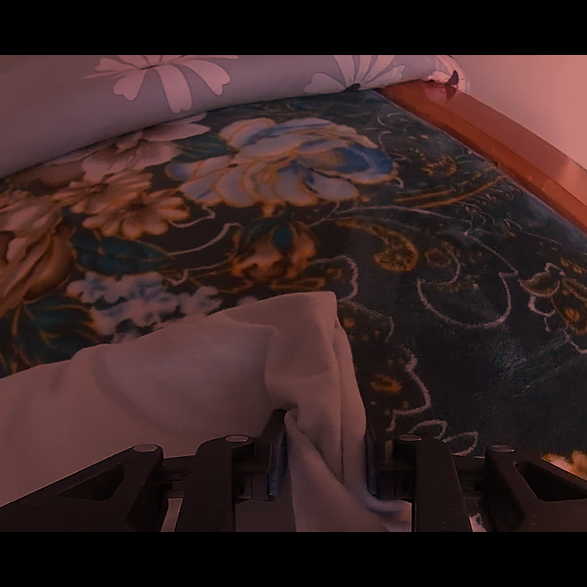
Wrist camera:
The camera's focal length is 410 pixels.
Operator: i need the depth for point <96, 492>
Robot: 0.072 meters
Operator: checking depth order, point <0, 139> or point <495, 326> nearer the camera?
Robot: Point <495, 326>
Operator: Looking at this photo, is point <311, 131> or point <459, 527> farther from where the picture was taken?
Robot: Point <311, 131>
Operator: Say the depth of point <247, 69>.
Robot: 0.438 meters
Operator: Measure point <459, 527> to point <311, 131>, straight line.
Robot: 0.412 meters
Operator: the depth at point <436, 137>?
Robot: 0.425 meters
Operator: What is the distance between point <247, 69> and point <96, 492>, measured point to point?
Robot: 0.474 meters
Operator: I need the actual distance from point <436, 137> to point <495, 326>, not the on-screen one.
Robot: 0.283 meters
